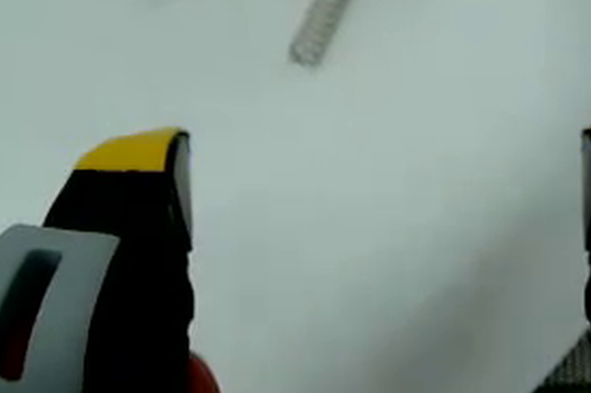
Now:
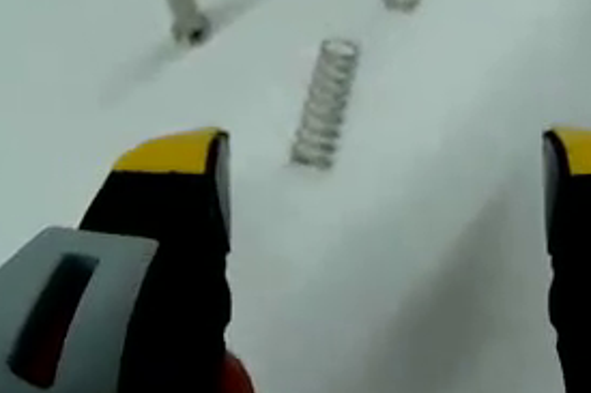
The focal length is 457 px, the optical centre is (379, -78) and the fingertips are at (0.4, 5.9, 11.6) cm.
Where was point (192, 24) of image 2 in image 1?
out of view
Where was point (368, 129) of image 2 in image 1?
[352, 46]
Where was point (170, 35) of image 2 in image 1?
out of view
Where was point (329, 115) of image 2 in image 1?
[322, 32]
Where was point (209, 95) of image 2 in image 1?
[233, 7]
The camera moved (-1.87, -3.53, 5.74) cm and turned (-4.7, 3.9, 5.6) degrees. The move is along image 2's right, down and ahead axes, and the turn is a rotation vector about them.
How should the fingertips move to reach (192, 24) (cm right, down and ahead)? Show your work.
In image 1: out of view, so can't triangulate
Estimated depth ≈ 16.8 cm
Right of the camera ≈ -7.4 cm
Down from the camera ≈ 4.1 cm
From the fingertips = (right, down, depth) - fingertips = (-7.4, 4.1, 16.8) - (0.4, 5.9, 11.6) = (-7.8, -1.8, 5.2) cm
Would the fingertips close on that exact spot? no
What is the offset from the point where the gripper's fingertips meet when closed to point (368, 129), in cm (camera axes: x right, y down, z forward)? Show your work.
In image 1: (352, 46)
Lens distortion: too large to triangulate
Estimated depth ≈ 16.4 cm
Right of the camera ≈ -0.4 cm
Down from the camera ≈ 8.0 cm
From the fingertips = (right, down, depth) - fingertips = (-0.4, 8.0, 16.4) - (0.4, 5.9, 11.6) = (-0.8, 2.1, 4.8) cm
Would the fingertips close on that exact spot? no
